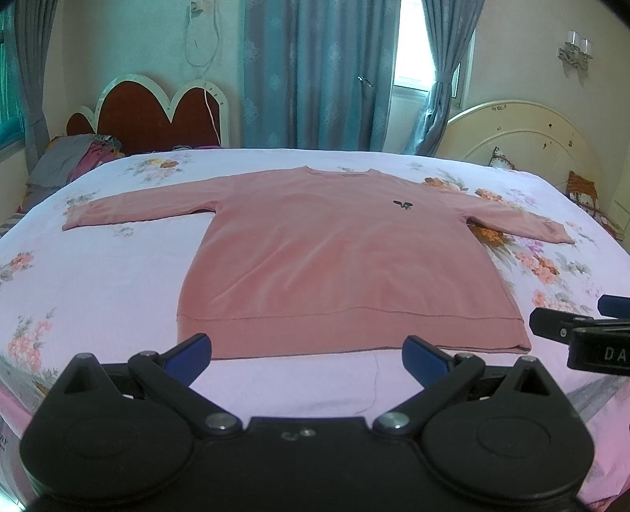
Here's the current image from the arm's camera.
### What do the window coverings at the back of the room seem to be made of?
They seem to be made of draped fabric.

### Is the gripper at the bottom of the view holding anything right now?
No, its jaws are open and nothing is between them.

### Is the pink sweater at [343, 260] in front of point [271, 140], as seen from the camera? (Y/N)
Y

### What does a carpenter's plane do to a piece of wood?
Shaves it smooth or flat

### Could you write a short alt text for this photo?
A robot gripper faces a pink long-sleeved top laid out on a floral-covered surface in a bedroom.

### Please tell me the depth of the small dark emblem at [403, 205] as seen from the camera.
The depth is 23.3 inches.

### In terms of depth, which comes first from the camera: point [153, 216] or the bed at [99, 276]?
That would be the bed at [99, 276].

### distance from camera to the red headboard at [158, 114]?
About 60.2 inches.

